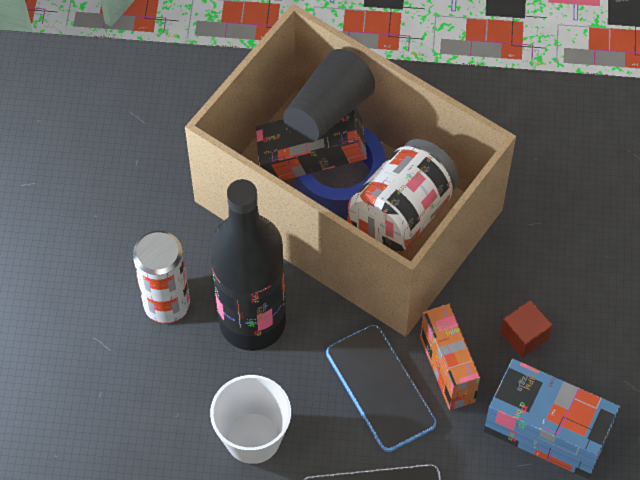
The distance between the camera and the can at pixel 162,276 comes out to 1.94 m.
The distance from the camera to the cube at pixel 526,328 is 2.00 m.
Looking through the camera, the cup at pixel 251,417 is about 1.99 m away.
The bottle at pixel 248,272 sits 1.86 m from the camera.
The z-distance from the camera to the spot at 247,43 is 3.17 m.
